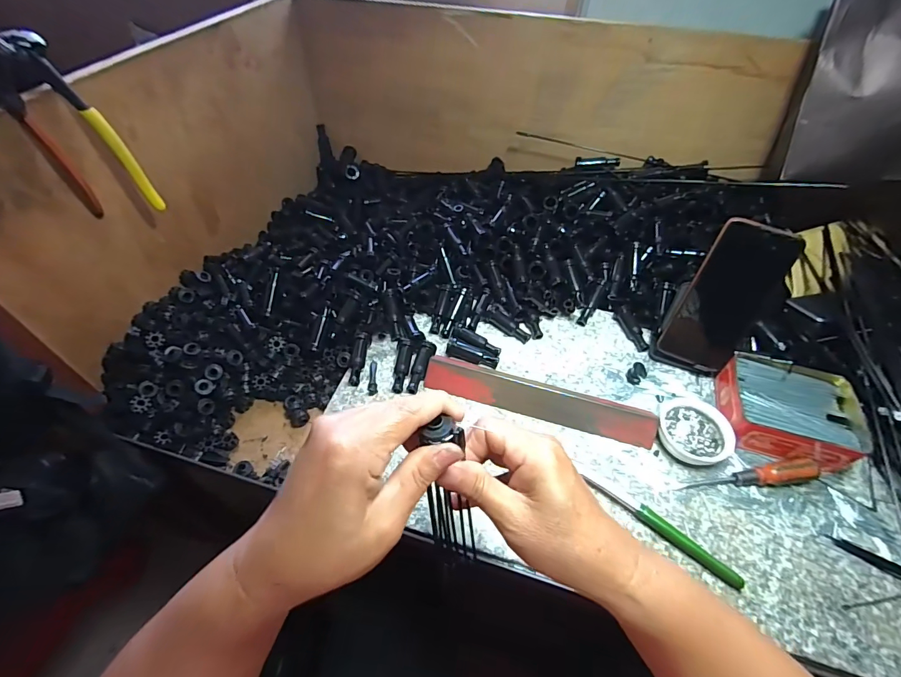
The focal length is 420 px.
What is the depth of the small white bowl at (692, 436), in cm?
44.9
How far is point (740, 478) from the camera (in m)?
0.408
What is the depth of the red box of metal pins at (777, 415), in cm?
45.6
